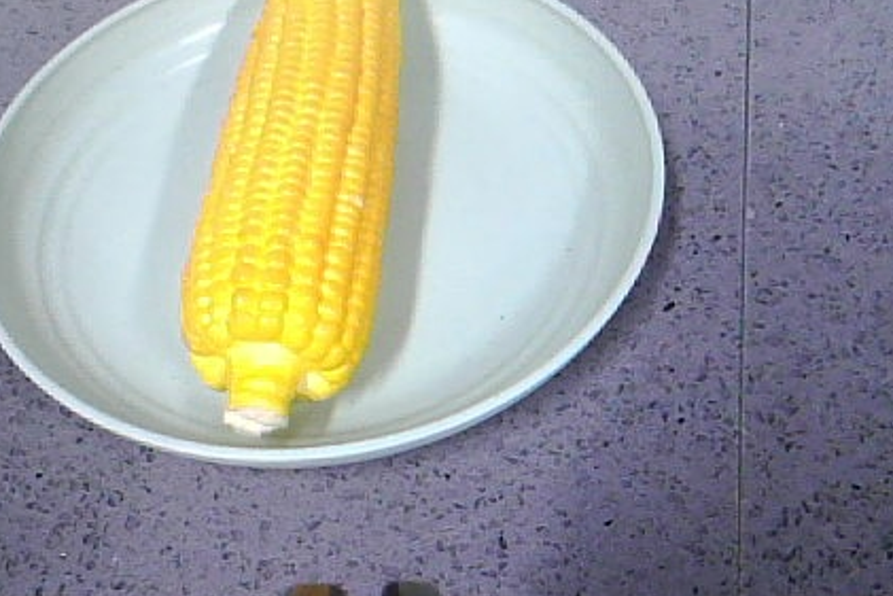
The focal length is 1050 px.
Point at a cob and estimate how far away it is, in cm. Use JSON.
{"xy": [287, 251], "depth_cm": 25.2}
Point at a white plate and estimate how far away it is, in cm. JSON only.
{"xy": [527, 198], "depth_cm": 30.4}
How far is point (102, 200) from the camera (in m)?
0.319
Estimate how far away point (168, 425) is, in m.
0.269
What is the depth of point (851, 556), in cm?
23.9
